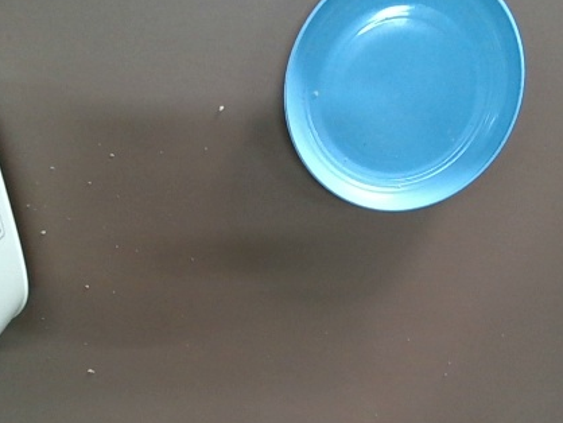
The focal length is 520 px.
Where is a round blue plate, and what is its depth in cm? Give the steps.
Position in the image: (407, 70)
Edge pixels: (286, 83), (523, 83)
Size in pixels = 523 − 286 = 237 px
True size ≈ 19.5 cm
Distance from the camera = focal length × true size ÷ size in pixels = 520 × 19.5 ÷ 237 = 42.8 cm
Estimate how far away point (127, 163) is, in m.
0.455
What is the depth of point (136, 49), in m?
0.415
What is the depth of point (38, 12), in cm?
39.7
